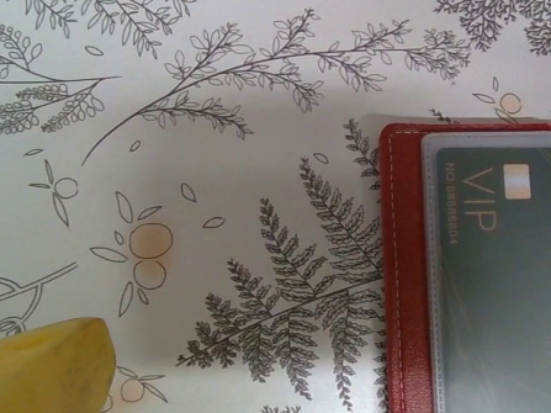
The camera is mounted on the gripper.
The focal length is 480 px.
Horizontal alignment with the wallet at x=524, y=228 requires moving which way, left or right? right
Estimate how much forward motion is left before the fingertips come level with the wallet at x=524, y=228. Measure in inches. 2.2
